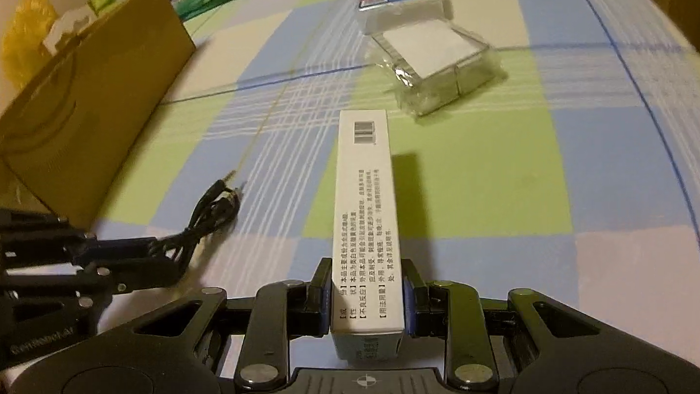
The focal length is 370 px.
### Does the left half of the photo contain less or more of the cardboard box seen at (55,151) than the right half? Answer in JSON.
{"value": "more"}

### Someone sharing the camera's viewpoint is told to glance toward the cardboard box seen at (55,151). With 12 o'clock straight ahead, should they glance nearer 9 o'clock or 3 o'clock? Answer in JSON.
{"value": "9 o'clock"}

